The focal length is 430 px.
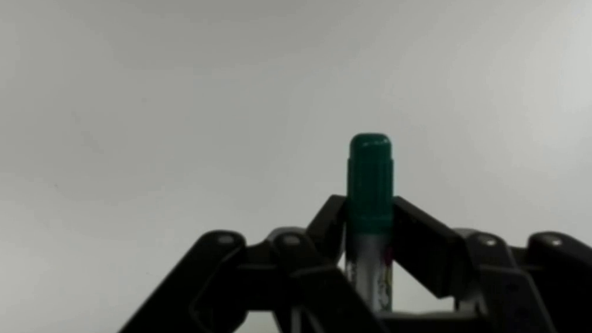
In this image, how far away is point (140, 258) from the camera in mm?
259

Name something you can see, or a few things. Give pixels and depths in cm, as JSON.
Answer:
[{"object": "pen", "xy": [370, 191], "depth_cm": 14.8}]

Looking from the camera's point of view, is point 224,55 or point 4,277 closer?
point 4,277

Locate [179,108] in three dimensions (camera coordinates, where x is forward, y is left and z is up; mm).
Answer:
(294, 80, 40)

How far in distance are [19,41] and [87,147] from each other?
0.10 m

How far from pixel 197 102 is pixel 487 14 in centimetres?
24.4

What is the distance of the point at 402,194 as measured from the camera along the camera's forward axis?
11.54 inches

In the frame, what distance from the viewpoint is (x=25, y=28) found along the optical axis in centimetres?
29.9

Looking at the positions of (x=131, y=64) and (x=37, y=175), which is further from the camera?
(x=131, y=64)

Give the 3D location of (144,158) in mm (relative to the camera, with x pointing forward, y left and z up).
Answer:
(280, 99, 5)

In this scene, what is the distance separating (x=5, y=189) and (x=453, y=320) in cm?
27.3

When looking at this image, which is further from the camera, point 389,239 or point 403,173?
point 403,173

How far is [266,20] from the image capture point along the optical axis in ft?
1.07

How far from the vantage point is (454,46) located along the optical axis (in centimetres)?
33.8

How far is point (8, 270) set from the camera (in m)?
0.25

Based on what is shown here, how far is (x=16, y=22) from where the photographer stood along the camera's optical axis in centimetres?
30.0

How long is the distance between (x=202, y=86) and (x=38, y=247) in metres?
0.14

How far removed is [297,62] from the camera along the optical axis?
0.32 metres
